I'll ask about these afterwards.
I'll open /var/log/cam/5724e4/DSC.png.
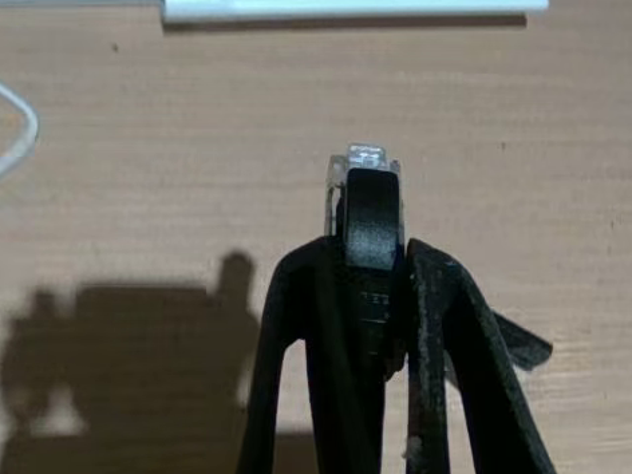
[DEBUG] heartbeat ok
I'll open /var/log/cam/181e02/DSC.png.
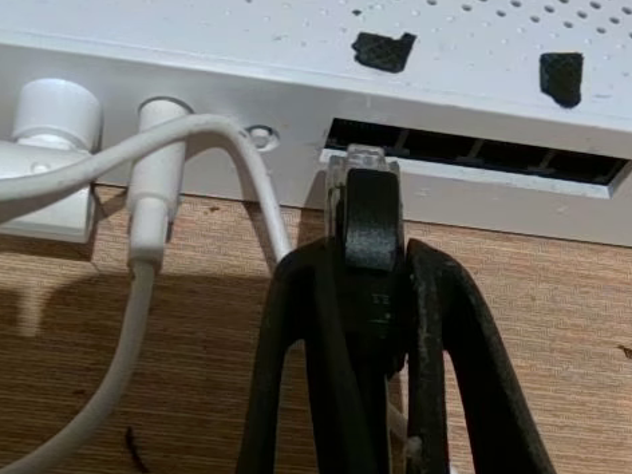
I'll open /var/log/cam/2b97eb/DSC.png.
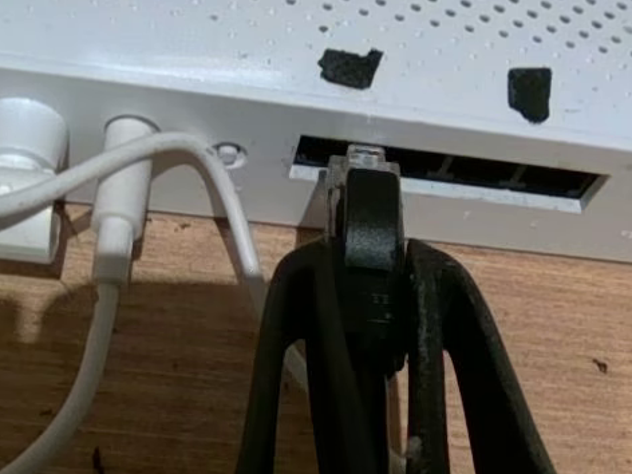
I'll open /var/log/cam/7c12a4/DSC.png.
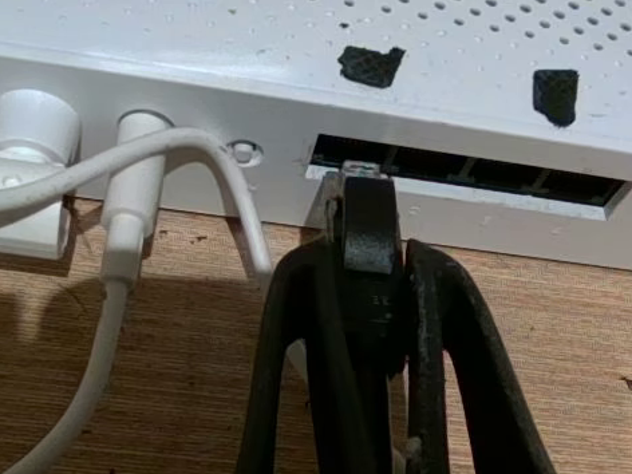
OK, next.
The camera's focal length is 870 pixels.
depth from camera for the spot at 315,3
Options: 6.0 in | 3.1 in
6.0 in
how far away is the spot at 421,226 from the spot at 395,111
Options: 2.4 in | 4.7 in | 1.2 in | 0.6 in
1.2 in
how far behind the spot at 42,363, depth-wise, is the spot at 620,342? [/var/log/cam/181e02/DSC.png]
0.9 in
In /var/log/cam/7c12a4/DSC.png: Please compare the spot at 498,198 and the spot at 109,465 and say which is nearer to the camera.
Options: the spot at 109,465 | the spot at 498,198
the spot at 109,465
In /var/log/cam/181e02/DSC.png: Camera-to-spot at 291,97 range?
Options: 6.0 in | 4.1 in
6.0 in
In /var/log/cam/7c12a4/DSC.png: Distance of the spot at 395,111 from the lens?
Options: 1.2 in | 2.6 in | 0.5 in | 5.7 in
5.7 in
